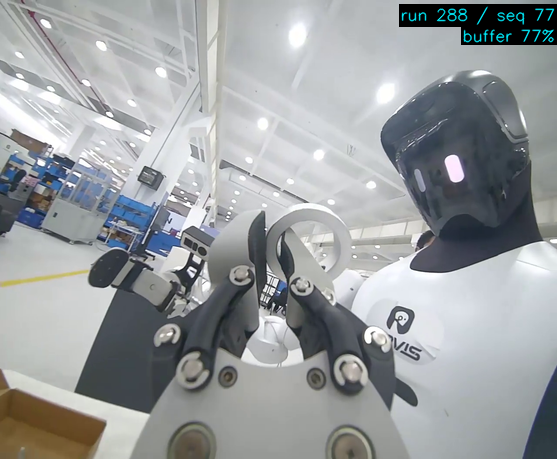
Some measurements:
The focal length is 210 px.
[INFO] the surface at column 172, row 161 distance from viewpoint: 5893 mm
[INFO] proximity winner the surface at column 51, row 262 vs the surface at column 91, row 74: the surface at column 51, row 262
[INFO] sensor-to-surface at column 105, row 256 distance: 272 mm
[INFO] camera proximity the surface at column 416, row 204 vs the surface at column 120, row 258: the surface at column 120, row 258
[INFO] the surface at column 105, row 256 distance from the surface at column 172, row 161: 6540 mm
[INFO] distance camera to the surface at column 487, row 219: 258 mm
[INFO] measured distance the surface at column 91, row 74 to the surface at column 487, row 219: 8540 mm
